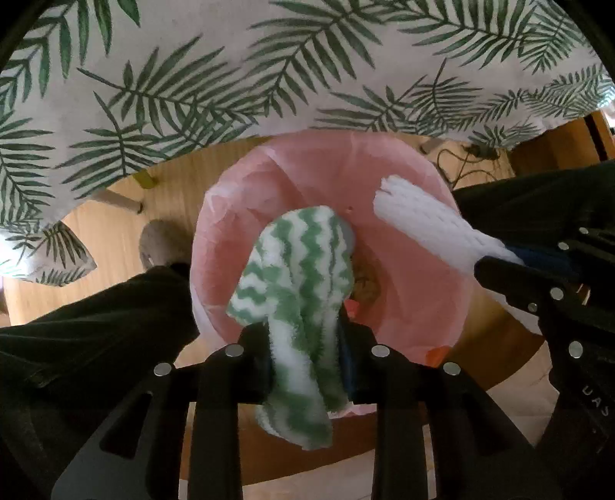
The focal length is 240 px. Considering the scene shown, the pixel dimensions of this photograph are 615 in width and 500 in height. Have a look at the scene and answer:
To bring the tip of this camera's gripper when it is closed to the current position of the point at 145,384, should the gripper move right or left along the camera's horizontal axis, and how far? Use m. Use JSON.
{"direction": "left", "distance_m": 0.053}

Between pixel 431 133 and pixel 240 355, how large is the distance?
10.37 inches

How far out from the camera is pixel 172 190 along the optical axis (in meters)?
0.473

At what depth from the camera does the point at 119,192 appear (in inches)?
17.85

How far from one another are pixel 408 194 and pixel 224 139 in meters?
0.134

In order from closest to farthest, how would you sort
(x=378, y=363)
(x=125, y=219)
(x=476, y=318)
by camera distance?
(x=378, y=363) → (x=125, y=219) → (x=476, y=318)

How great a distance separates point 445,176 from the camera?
49.4 cm

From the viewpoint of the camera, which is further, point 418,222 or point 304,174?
point 304,174

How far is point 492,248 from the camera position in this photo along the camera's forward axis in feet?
0.318

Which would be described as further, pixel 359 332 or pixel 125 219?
pixel 125 219

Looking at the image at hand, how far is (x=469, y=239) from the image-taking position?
104 mm

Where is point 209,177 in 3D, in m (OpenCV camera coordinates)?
(-0.213, -0.165, 0.483)

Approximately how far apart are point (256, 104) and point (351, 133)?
0.114 m

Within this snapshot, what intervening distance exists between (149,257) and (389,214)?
0.480 m

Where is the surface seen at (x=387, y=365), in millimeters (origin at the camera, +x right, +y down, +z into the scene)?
(28, 38, 70)

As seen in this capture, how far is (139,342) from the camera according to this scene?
0.589ft

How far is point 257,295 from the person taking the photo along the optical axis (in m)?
0.105

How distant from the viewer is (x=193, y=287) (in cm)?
20.2

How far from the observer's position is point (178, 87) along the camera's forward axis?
0.311 ft

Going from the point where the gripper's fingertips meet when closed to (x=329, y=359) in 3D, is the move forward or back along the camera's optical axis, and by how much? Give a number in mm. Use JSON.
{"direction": "back", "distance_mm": 37}

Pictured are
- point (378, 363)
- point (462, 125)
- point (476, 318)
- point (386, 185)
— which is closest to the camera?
point (378, 363)

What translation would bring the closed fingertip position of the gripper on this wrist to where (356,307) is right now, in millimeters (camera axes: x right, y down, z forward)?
(90, 64, 269)

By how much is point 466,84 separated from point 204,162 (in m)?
0.514

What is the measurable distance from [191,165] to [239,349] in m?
0.520

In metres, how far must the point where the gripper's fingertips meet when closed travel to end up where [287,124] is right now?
0.136

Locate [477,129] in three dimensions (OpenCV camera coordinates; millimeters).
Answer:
(208, -146, 202)

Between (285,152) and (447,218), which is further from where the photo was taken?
(285,152)
